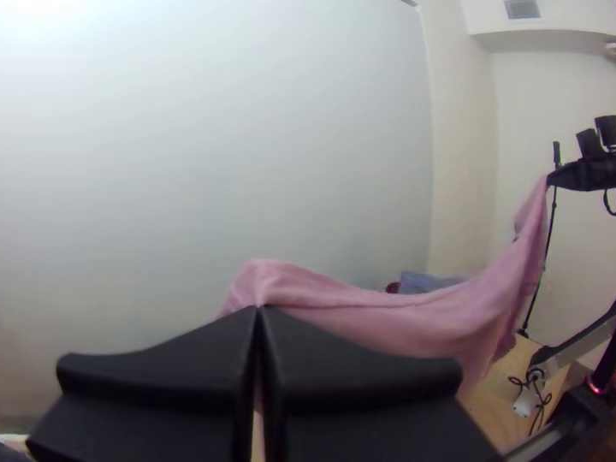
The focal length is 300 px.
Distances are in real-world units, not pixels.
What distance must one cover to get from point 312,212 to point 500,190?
1670 millimetres

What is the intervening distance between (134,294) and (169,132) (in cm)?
41.8

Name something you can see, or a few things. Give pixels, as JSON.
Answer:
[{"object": "pink cloth", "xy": [382, 316]}]

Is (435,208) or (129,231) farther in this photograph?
(435,208)

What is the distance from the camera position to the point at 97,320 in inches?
23.16

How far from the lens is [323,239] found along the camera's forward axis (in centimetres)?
93.8

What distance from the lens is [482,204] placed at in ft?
5.285

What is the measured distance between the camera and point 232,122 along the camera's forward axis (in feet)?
2.312

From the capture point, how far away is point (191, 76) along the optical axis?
62.0 cm

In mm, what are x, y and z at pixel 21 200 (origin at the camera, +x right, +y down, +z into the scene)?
(-650, -77, 438)

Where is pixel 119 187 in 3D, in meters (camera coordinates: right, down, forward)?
(-0.432, -0.104, 0.578)

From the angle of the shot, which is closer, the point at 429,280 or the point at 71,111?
the point at 71,111

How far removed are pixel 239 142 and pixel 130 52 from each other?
0.376 metres

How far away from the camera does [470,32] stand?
1.329 m

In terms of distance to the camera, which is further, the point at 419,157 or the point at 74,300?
the point at 419,157

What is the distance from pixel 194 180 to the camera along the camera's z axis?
0.680 metres

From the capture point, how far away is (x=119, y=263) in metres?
0.605

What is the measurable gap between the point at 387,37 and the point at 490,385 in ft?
3.948
